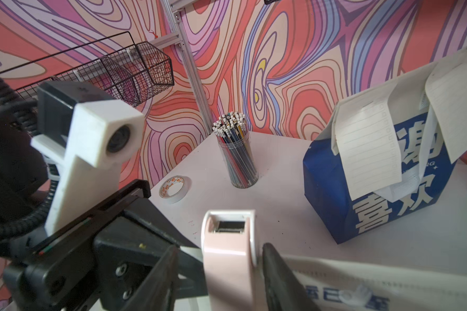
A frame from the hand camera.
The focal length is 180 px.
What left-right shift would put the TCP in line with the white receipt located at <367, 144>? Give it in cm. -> About 19.1 cm to the right, I think.
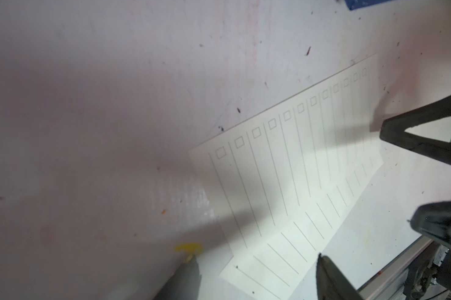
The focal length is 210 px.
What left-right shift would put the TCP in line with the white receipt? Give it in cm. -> About 1.7 cm to the right, I think.
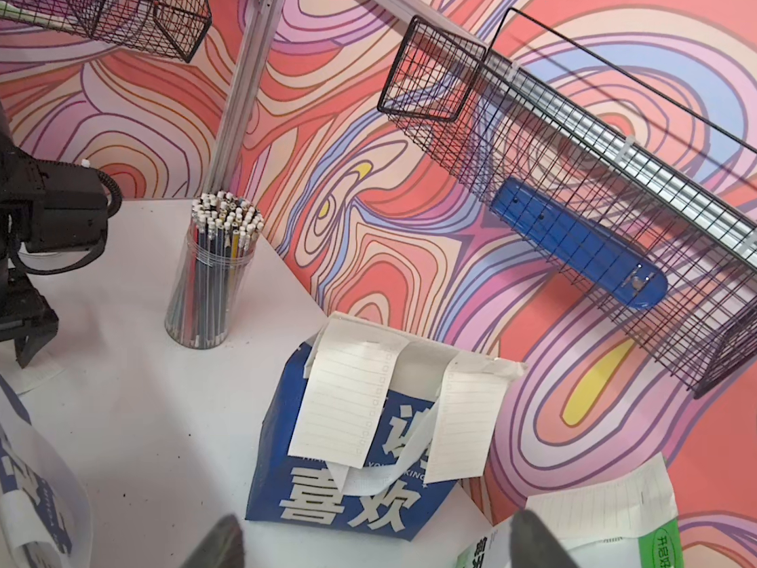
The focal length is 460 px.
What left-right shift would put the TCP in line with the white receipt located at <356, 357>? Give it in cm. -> About 2.5 cm to the left, I think.
